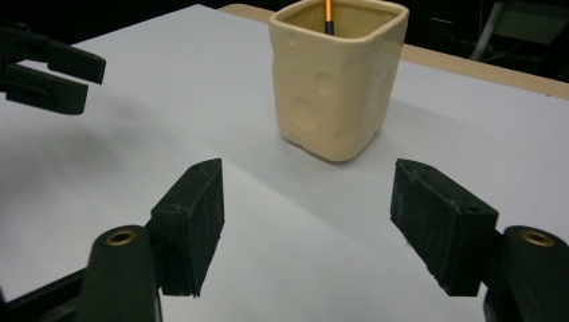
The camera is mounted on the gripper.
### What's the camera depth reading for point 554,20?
115.6 cm

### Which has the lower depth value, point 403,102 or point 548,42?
Point 403,102

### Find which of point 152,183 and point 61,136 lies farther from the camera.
Point 61,136

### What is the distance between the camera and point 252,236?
20.6 cm

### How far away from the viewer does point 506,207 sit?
21.1 cm

